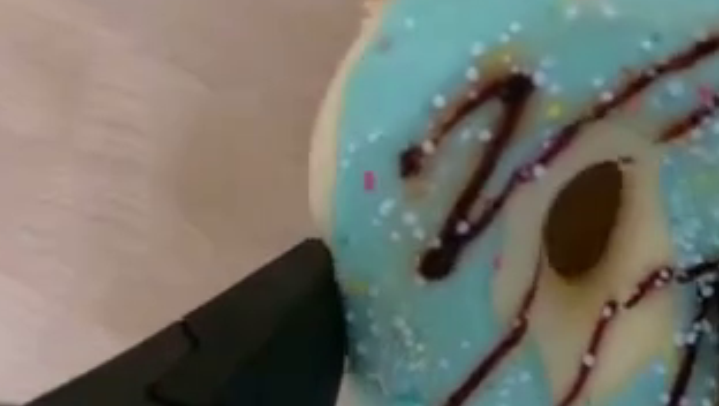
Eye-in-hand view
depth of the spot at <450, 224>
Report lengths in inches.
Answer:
about 3.5 inches
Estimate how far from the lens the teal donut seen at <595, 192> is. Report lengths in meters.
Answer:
about 0.091 meters
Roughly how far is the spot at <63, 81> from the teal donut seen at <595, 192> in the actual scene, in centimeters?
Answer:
about 8.7 centimeters
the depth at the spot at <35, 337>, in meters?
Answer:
about 0.146 meters
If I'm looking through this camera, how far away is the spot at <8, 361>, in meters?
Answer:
about 0.149 meters
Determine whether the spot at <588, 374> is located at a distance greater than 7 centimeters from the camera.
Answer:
yes
